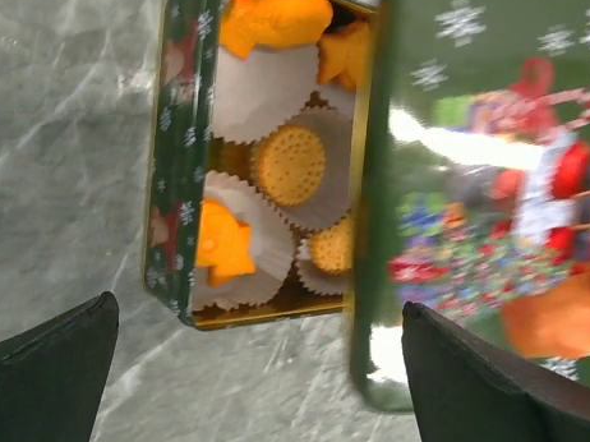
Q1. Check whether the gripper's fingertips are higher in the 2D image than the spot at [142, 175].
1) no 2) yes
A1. 1

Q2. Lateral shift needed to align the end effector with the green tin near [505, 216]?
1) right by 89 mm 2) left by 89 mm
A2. 1

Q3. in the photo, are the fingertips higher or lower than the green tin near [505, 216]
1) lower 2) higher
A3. 1

